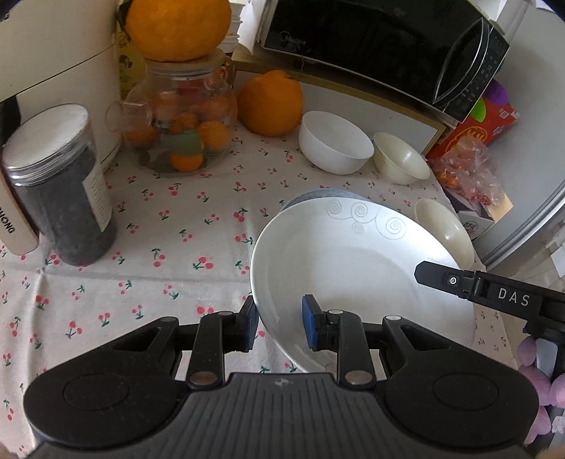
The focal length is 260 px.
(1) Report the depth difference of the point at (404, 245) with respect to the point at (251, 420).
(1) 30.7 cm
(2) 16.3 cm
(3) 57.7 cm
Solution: (2)
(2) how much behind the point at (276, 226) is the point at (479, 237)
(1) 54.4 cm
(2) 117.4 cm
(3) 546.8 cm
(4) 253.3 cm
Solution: (1)
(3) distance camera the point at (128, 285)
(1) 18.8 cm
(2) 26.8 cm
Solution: (1)
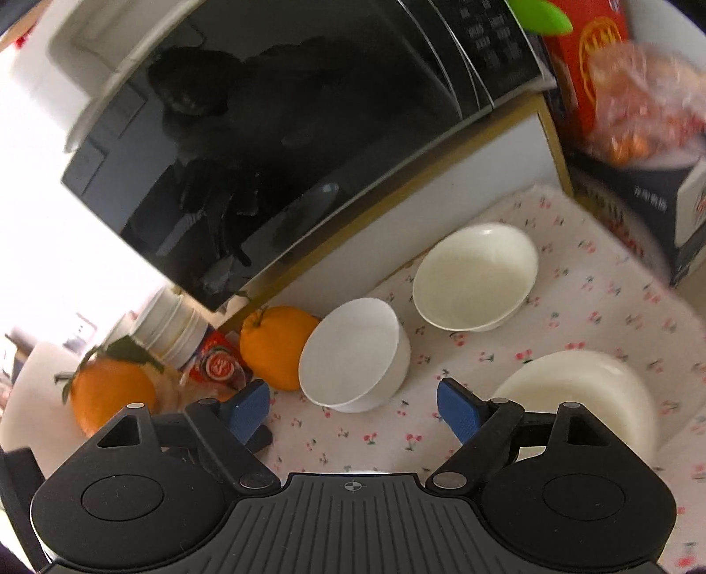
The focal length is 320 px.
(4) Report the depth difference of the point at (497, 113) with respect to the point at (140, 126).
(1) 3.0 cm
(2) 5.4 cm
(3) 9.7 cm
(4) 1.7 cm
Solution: (3)
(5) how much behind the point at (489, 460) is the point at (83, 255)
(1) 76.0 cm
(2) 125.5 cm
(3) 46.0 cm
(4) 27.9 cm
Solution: (4)
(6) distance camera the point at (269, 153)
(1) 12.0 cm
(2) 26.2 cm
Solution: (2)
